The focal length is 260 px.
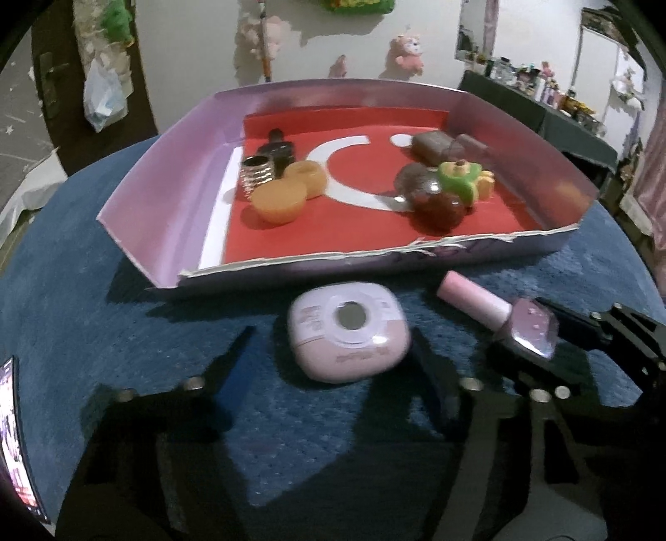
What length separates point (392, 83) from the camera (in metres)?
0.24

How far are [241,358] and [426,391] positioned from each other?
71mm

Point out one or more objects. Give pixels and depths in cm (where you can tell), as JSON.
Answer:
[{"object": "black bottle", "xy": [276, 145], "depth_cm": 21.1}, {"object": "phone", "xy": [12, 437]}, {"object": "green-yellow toy", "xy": [461, 180], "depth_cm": 16.3}, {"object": "dark red ball", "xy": [441, 209], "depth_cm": 15.7}, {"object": "brown pouch", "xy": [432, 145], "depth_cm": 22.1}, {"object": "pale pink rounded case", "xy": [348, 336], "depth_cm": 9.9}]

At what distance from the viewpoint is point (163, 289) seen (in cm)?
10.9

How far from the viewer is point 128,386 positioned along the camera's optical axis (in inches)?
3.81

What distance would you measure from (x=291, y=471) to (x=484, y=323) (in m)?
0.12

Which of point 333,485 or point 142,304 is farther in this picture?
point 142,304

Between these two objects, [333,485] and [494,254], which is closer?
[333,485]

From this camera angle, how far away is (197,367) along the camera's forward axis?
0.359 feet

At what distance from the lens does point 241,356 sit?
0.09 meters

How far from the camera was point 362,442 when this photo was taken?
91 mm

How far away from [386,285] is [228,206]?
0.13 meters

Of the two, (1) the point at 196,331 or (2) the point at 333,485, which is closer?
(2) the point at 333,485

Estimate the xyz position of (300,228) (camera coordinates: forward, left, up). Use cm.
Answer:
(16.9, 2.0, 2.5)

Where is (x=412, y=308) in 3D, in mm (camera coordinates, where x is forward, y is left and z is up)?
(132, -44, -23)

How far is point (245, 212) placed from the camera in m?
0.18

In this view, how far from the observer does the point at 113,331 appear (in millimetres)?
116

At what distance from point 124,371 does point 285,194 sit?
0.15m
